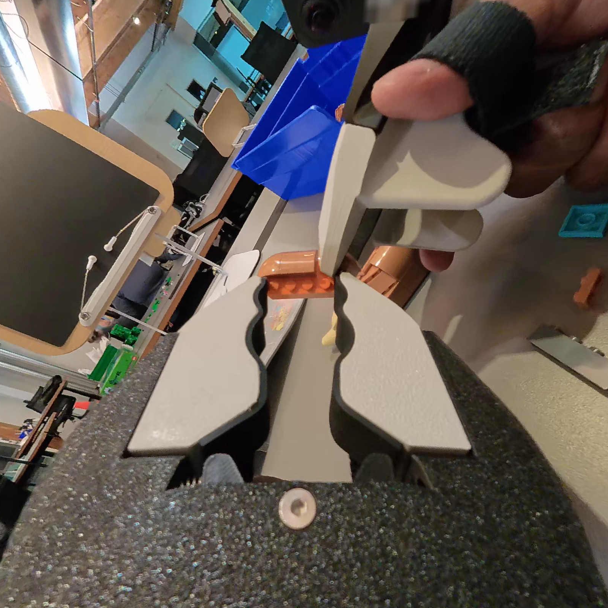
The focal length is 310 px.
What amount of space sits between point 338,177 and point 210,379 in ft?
0.276

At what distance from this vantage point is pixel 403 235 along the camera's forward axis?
15.0 centimetres

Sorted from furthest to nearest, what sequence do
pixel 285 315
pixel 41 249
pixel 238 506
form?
pixel 41 249 > pixel 285 315 > pixel 238 506

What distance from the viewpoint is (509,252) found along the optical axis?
17.0 centimetres

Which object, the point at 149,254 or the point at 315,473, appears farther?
the point at 149,254

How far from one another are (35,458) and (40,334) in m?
4.047

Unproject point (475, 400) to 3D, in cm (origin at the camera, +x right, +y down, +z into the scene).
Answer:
(4.0, 2.3, 7.3)

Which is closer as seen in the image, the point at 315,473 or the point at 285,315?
the point at 315,473

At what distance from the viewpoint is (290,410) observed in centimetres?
24.6

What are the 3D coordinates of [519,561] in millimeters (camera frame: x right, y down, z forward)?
(31, 37, 45)

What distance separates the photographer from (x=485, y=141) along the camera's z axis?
0.102 m

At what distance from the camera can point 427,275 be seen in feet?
0.674

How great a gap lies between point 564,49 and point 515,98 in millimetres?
26

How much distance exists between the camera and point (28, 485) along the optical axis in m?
3.341

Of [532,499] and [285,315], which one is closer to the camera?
[532,499]

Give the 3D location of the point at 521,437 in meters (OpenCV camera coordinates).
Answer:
(0.046, 0.028, 0.065)

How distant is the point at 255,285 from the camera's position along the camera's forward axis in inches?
4.58

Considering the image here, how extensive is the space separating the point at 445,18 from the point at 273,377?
0.262 m

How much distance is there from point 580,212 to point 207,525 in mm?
195

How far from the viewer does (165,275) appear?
2.177m

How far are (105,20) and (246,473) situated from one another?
7.264 m

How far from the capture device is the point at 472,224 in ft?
0.471

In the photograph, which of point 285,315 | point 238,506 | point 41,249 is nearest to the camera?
point 238,506
